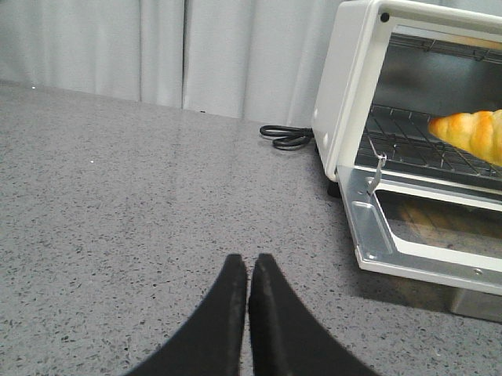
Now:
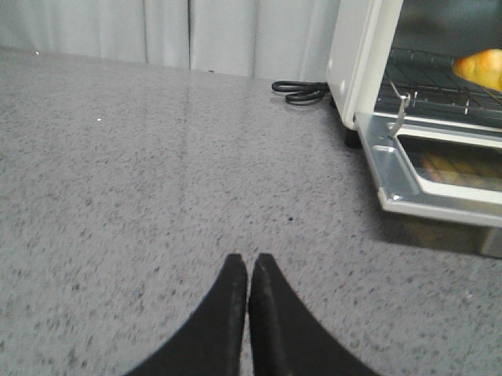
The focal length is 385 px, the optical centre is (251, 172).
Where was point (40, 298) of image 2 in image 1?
[29, 351]
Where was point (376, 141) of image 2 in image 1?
[355, 196]
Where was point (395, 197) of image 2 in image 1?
[370, 257]
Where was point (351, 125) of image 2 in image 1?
[333, 177]
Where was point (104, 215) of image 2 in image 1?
[94, 264]
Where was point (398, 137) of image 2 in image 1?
[376, 192]
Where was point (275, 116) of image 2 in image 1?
[262, 161]
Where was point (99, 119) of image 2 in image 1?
[92, 161]
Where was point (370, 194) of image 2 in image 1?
[349, 247]
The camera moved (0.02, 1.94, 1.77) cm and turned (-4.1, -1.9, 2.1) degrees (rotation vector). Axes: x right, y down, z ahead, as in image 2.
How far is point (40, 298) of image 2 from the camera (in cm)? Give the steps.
Match in image 1: (29, 351)
Lens distortion: small
Corrected for the turn = (29, 351) rotated by (4.1, 1.9, -2.1) degrees = (58, 323)
Shift in y = 323 − 298 = 25 px
Pixels from centre = 323 − 172 = 151 px
Depth = (focal length × move down − pixels from centre × move ahead) / shift = (385 × 1.94 − 151 × 1.77) / 25 = (746.9 − 267.27) / 25 = 479.63 / 25 = 19.2 cm
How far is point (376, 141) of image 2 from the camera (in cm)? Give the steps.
Match in image 1: (355, 196)
Lens distortion: small
Corrected for the turn = (355, 196) rotated by (4.1, 1.9, -2.1) degrees = (369, 164)
Shift in y = 164 − 141 = 23 px
Pixels from centre = 164 − 172 = -8 px
Depth = (focal length × move down − pixels from centre × move ahead) / shift = (385 × 1.94 − (-8) × 1.77) / 23 = (746.9 − (-14.16)) / 23 = 761.06 / 23 = 33.1 cm
